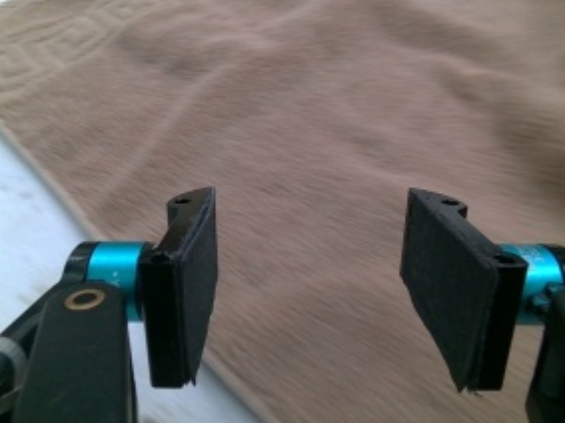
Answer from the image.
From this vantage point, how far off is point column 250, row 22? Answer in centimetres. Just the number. 28.9
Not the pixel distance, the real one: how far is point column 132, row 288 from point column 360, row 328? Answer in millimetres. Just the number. 108
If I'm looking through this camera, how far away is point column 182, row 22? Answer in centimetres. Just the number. 28.8
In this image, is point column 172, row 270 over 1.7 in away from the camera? Yes.
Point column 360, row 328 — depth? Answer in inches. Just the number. 6.4
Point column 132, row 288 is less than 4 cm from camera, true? No.
